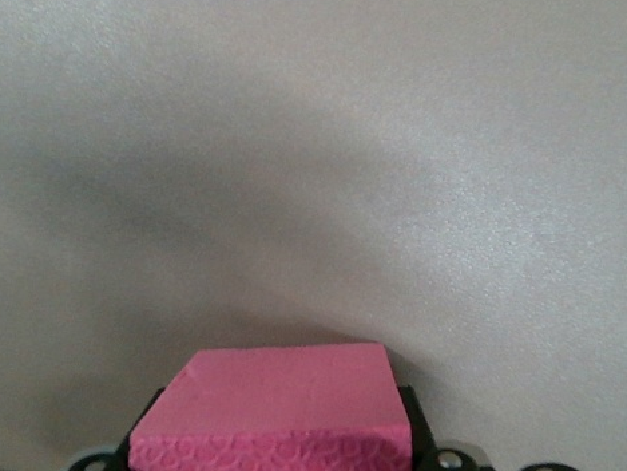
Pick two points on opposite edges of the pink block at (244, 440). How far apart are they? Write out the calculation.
Actual span ≈ 6.0 cm
Edges: (130, 440), (409, 440)
Span in the image = 409 - 130 = 279 px
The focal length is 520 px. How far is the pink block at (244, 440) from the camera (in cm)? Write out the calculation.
Depth = focal length * actual span / span in the image = 520 * 6.0 / 279 = 11.2 cm
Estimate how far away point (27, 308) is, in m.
0.17
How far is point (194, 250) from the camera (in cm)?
16.6
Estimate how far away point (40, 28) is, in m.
0.17
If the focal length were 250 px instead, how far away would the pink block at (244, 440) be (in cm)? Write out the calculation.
Depth = focal length * actual span / span in the image = 250 * 6.0 / 279 = 5.4 cm
